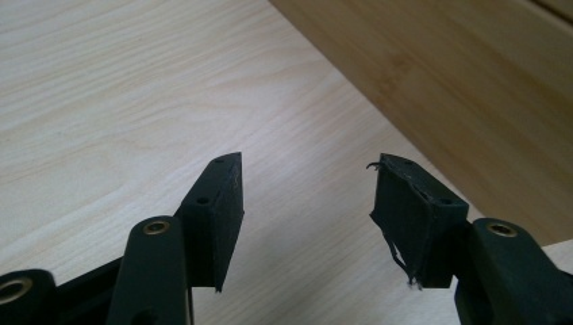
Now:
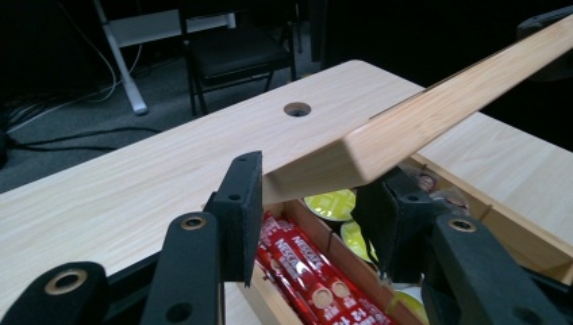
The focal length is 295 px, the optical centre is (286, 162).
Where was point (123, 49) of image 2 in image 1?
out of view
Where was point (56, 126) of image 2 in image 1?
out of view
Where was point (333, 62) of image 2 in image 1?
out of view
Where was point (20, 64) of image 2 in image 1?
out of view
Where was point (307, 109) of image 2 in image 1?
out of view
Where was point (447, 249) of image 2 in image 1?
on the gripper
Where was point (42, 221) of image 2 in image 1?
out of view
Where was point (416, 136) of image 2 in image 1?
moved
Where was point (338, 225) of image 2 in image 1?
out of view
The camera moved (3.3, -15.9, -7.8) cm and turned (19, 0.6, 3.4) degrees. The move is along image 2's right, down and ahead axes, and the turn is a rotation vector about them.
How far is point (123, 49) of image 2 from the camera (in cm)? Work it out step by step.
In image 1: out of view, so can't triangulate
Depth by eye ≈ 183.0 cm
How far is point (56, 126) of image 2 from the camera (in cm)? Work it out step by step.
In image 1: out of view, so can't triangulate
Depth by eye ≈ 156.1 cm
